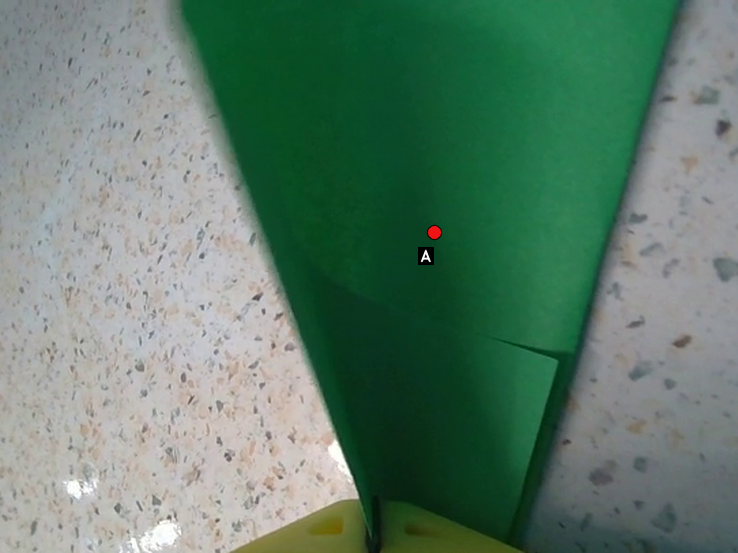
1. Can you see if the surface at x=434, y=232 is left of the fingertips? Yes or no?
No.
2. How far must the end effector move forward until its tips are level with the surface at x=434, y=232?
1.2 in.
